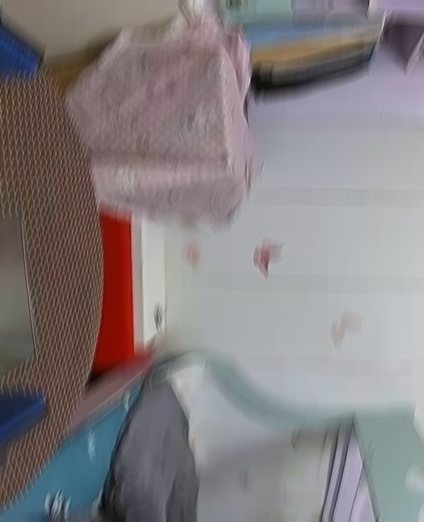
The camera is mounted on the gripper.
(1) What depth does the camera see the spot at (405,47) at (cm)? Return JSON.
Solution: {"value_cm": 144}
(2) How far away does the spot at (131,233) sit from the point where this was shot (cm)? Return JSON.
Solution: {"value_cm": 160}
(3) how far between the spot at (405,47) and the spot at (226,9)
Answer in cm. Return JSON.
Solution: {"value_cm": 89}
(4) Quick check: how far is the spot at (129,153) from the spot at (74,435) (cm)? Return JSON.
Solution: {"value_cm": 85}
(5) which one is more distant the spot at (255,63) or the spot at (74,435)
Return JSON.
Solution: {"value": "spot at (255,63)"}
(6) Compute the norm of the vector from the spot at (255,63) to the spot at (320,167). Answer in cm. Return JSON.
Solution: {"value_cm": 61}
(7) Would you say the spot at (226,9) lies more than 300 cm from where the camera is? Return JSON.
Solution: {"value": false}
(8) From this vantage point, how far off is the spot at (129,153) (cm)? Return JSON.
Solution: {"value_cm": 113}
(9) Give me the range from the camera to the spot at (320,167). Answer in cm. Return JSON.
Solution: {"value_cm": 174}
